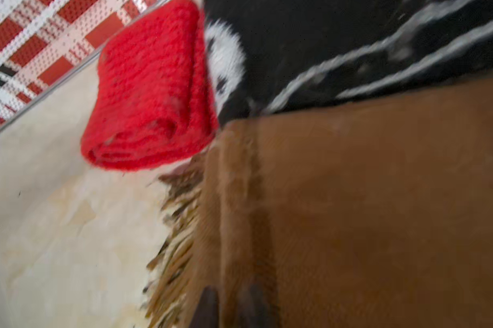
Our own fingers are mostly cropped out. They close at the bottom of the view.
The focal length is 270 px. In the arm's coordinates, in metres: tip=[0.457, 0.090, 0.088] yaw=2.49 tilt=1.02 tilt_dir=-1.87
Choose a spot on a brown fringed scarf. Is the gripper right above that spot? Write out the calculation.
Brown fringed scarf: at (424, 189)
Spot straight below the gripper: (231, 309)
Gap right in the picture ~ 0.069 m
Gap up in the picture ~ 0.038 m
Picture right, in the arm's axes = (cos(yaw), sin(yaw)) = (cos(2.49), sin(2.49)) = (-0.795, 0.606)
Picture up, in the arm's axes = (-sin(yaw), cos(yaw)) = (-0.606, -0.795)
Move = gap right * picture right + gap up * picture up = 0.069 * (-0.795, 0.606) + 0.038 * (-0.606, -0.795) = (-0.078, 0.012) m
Goal = tip + move = (0.457, 0.090) + (-0.078, 0.012) = (0.379, 0.102) m
Length of the move = sqrt((-0.078)**2 + 0.012**2) = 0.079 m
Lined up (within 0.02 m)? 0.079 >= 0.02, so no
